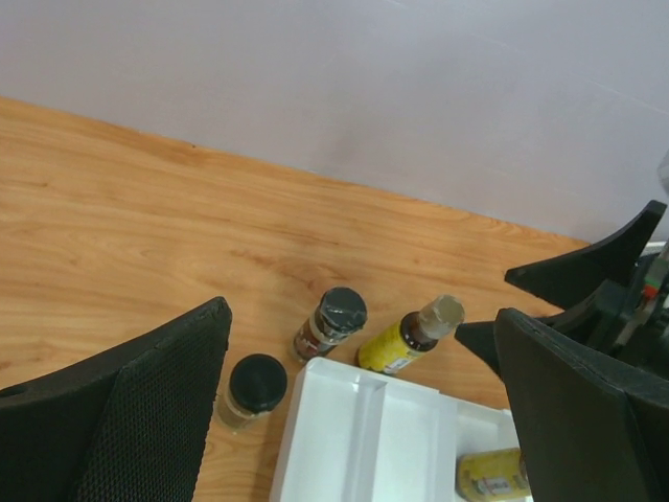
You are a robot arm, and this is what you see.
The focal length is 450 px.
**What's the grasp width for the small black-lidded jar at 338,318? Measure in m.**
0.035 meters

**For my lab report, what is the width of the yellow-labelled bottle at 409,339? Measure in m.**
0.033 meters

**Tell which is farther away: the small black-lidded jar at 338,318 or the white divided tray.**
The white divided tray

